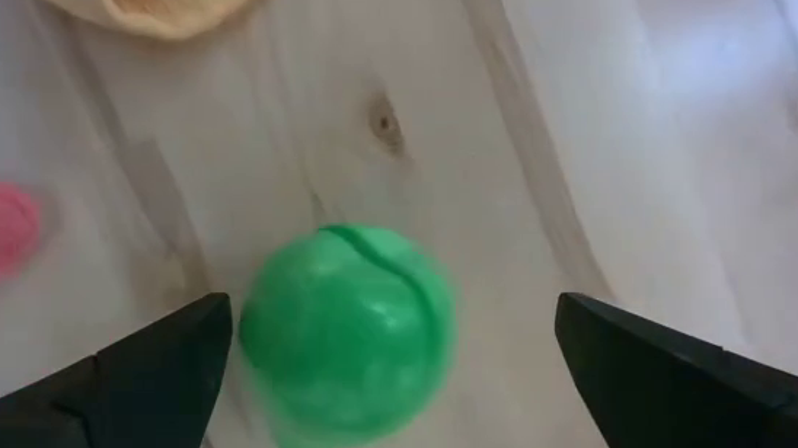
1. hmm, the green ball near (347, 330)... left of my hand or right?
Left for the green ball near (347, 330).
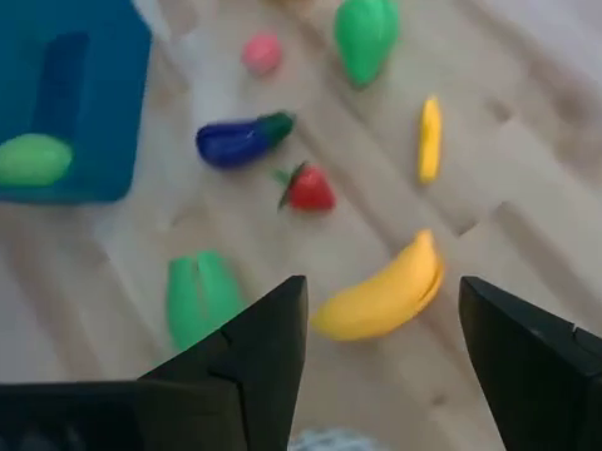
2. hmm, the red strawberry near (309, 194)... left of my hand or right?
Left for the red strawberry near (309, 194).
